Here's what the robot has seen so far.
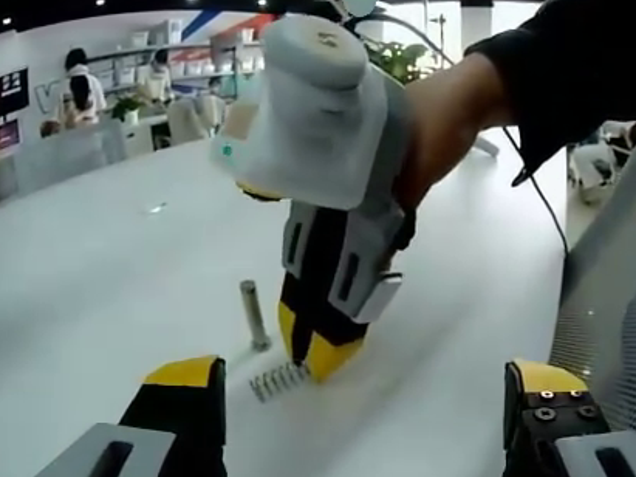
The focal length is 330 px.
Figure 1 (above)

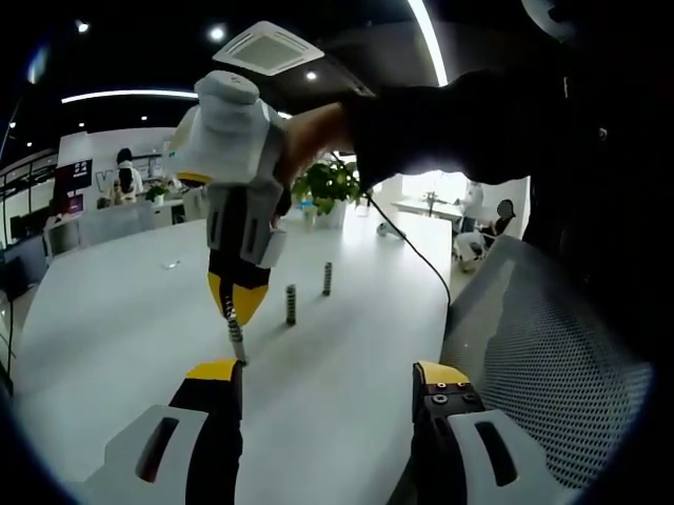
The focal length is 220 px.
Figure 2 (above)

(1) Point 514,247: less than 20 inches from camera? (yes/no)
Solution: yes
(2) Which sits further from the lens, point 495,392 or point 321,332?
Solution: point 321,332
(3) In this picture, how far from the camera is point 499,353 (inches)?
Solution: 7.1 inches
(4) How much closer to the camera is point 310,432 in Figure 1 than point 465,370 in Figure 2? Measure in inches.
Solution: 1.3 inches
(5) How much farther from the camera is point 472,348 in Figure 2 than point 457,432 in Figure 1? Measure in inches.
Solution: 2.9 inches
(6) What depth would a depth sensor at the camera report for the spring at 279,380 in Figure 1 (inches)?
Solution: 8.4 inches
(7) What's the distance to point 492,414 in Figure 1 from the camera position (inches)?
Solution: 6.4 inches
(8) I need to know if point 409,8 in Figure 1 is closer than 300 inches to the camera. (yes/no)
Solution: yes
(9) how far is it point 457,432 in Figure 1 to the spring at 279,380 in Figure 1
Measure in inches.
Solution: 4.8 inches
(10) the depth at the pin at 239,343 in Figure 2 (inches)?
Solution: 8.1 inches
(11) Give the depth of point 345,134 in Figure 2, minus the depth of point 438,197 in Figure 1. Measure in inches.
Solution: -12.5 inches
